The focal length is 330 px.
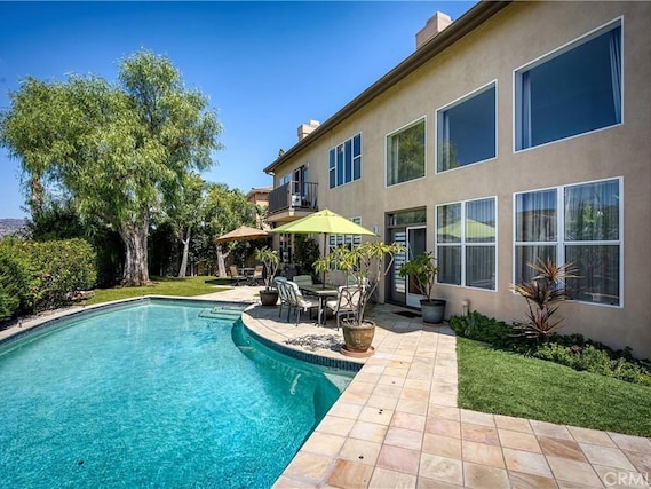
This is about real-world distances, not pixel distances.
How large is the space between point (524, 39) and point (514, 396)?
24.4 ft

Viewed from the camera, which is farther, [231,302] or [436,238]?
[231,302]

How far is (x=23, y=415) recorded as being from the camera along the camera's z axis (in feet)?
17.2

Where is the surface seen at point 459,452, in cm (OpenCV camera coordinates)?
(139, 215, 335)

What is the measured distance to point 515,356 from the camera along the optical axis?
20.1 ft

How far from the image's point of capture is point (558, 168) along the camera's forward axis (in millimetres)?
6523

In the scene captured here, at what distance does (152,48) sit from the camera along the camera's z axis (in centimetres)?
1780

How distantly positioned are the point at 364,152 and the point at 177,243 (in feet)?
54.5

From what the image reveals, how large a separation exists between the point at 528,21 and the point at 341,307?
7825 mm

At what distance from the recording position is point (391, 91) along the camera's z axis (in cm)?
1121

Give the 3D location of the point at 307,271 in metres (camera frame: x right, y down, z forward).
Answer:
(-0.91, 1.40, 16.83)

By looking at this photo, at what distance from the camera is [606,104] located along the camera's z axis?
589cm

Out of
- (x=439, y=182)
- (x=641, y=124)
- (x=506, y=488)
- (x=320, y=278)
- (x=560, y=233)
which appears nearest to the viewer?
(x=506, y=488)

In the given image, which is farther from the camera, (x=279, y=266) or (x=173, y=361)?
(x=279, y=266)

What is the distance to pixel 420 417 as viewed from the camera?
13.3 feet

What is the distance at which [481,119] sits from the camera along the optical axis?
27.4 feet

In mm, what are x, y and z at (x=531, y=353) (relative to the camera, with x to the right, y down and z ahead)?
(3983, 2094, 6186)

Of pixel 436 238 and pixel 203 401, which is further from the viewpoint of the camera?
pixel 436 238

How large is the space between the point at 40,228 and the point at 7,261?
34.1 ft

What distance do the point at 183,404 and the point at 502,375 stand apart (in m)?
5.27

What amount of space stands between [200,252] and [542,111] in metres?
22.5

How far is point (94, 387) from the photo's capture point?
6.16m

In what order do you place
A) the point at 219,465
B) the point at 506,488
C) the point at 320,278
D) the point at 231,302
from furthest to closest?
the point at 320,278, the point at 231,302, the point at 219,465, the point at 506,488
